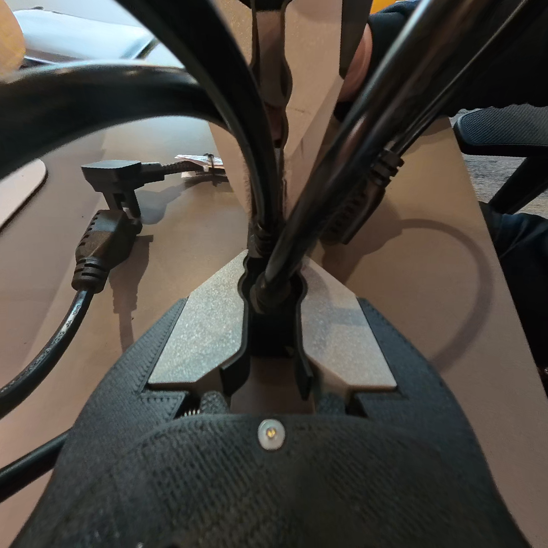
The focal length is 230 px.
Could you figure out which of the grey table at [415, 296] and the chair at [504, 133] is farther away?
The chair
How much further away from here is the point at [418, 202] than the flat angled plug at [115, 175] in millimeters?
Approx. 31 mm
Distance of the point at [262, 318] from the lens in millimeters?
Approx. 115 mm
